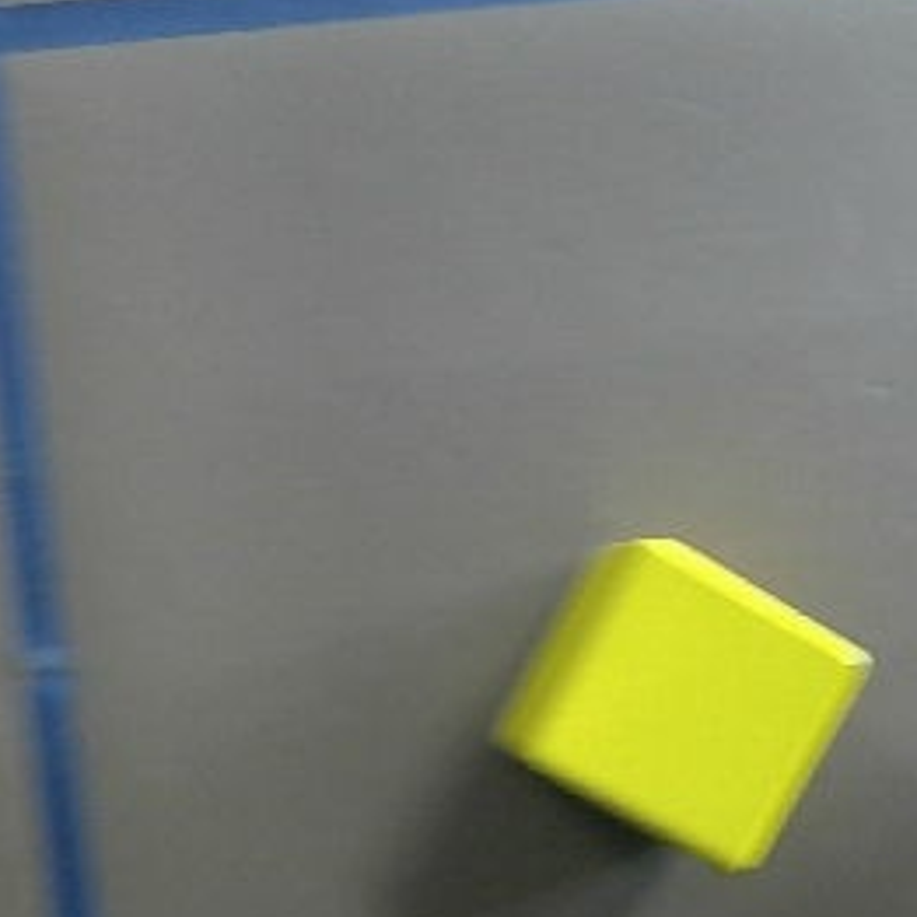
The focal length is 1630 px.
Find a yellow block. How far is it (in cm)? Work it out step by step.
Pixel: (677, 701)
Edges: (555, 625), (814, 772)
Size in pixels = √((814 − 555)² + (772 − 625)²) = 298 px
Actual size ≈ 5.5 cm
Depth = focal length × actual size ÷ size in pixels = 1630 × 5.5 ÷ 298 = 30.1 cm
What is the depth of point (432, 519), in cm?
31.8
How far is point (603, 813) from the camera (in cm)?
32.5
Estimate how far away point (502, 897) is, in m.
0.324
